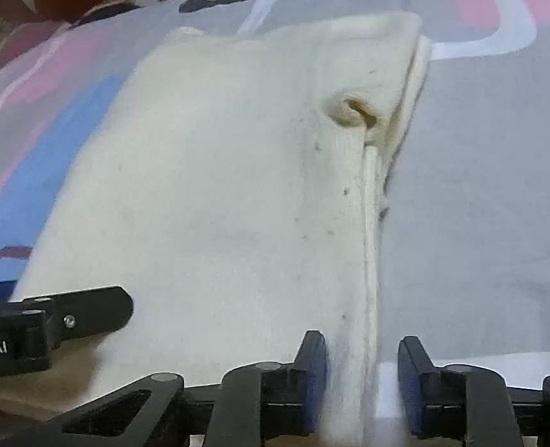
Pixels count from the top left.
Can you measure pixel <368, 354> to pixel <501, 28> (cm)? No need to be exact. Tell me briefly.

My estimate is 24 cm.

Can you measure pixel <483, 365> to pixel <181, 83> (cm)? No need to be exact. Tell me briefly.

My estimate is 20 cm.

Can you measure pixel <480, 196> to pixel <351, 349> (cm)? No need to be exact. Tell me briefly.

My estimate is 9 cm.

